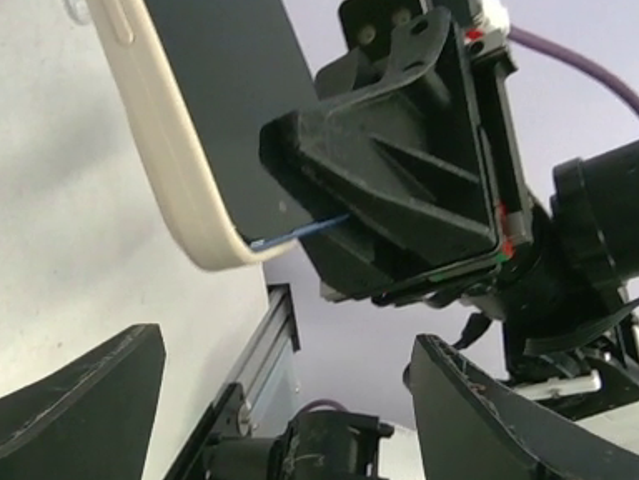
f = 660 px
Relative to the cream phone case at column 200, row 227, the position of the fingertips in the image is lower.
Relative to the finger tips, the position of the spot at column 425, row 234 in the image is higher.
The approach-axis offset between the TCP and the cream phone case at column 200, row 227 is 0.012m.
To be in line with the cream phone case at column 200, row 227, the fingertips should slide 0.017m left.
